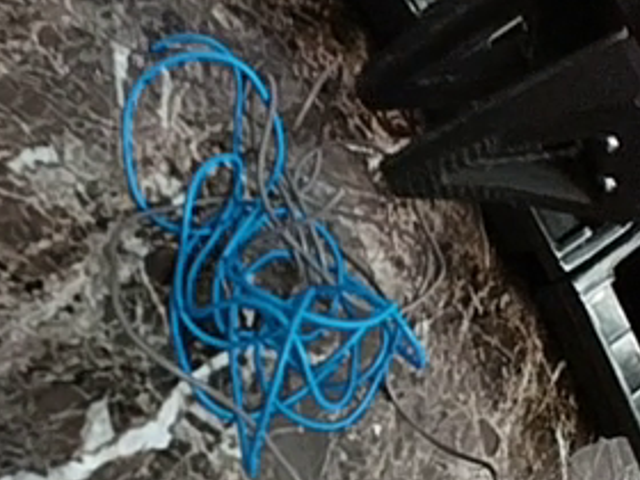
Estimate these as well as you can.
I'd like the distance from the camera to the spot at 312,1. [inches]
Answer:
13.1 in
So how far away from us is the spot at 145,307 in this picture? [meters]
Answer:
0.195 m
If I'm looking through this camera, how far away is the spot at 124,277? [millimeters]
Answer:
193 mm
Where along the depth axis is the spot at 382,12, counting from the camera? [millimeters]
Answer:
349 mm
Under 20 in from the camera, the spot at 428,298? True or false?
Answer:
True
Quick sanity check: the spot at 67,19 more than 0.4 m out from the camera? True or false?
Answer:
False
